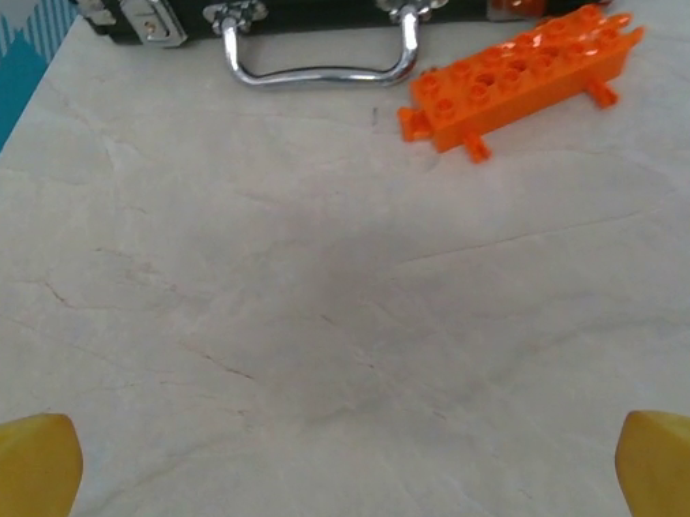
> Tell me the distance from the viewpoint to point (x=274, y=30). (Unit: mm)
roughly 299mm
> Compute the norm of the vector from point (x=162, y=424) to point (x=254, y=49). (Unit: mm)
roughly 209mm
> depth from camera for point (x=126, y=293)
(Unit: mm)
roughly 255mm
